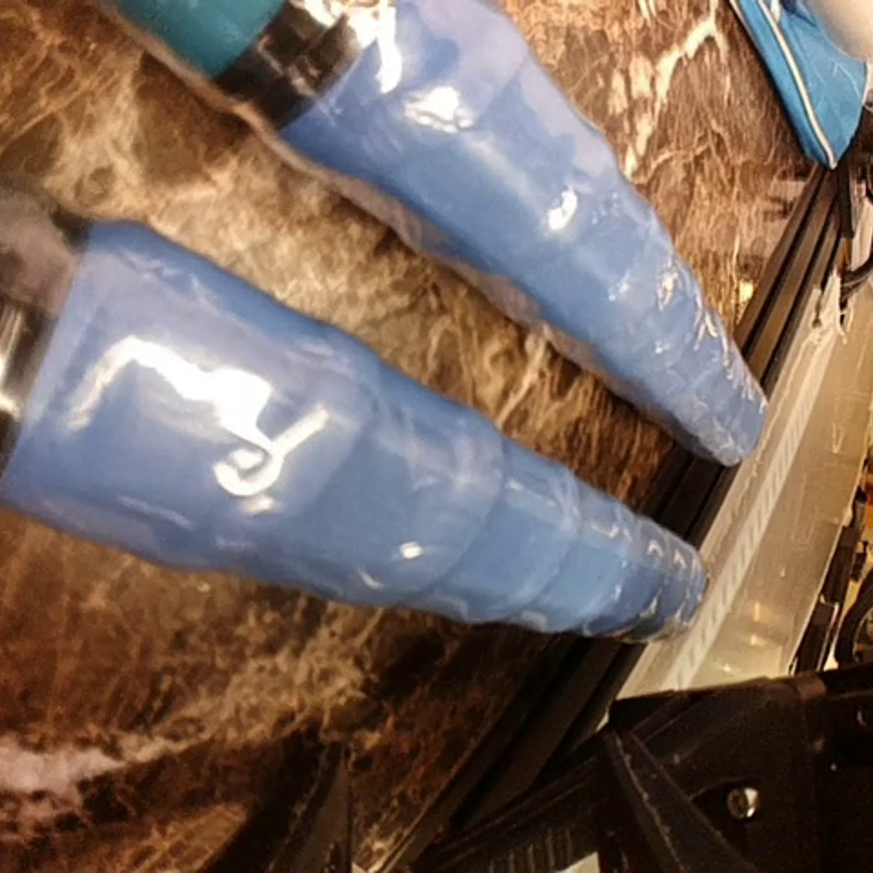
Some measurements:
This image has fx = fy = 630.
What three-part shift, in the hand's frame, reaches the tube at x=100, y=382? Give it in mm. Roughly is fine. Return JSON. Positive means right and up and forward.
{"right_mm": -25, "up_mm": 76, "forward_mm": -29}
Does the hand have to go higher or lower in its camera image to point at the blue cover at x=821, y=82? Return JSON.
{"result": "up"}
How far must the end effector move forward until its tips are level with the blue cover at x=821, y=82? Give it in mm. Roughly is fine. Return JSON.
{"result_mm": 179}
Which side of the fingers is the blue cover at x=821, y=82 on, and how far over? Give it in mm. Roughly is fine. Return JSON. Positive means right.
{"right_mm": 146}
